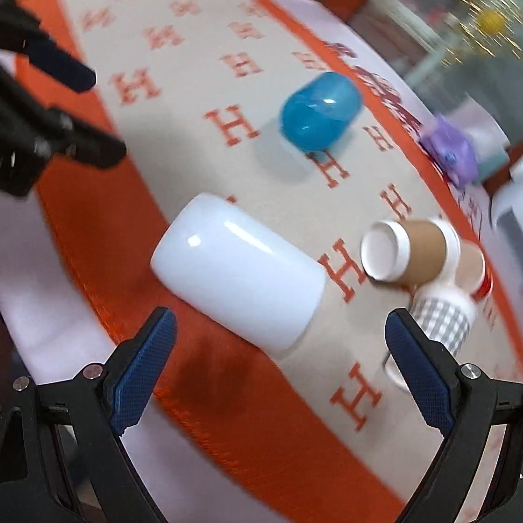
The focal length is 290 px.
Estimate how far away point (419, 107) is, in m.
0.61
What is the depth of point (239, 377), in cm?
17.2
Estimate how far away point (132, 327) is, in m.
0.15
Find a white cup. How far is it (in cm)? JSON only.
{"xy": [217, 258], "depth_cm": 14.5}
